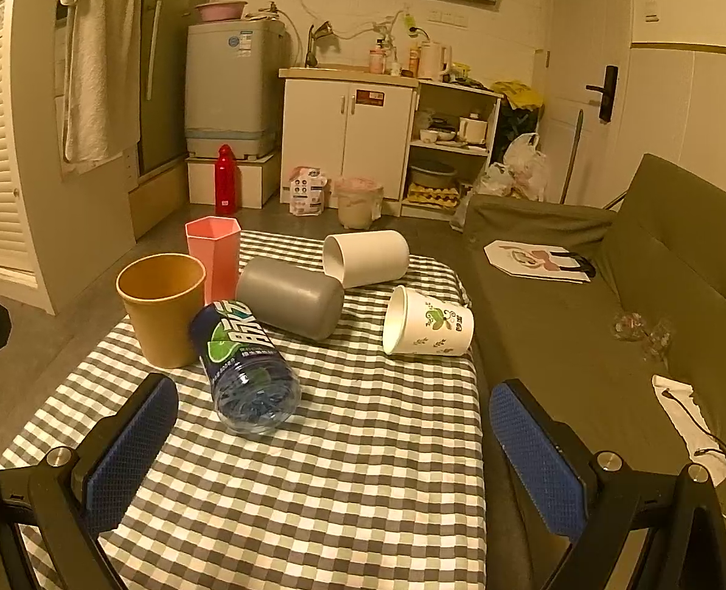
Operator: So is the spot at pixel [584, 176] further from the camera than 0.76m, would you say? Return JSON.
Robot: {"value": true}
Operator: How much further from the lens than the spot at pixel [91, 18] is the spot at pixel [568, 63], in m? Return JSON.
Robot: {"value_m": 0.749}
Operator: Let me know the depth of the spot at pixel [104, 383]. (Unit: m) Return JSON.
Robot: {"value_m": 0.293}
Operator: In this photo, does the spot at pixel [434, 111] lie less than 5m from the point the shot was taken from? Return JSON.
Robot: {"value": true}
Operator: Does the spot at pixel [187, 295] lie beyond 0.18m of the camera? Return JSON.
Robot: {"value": true}
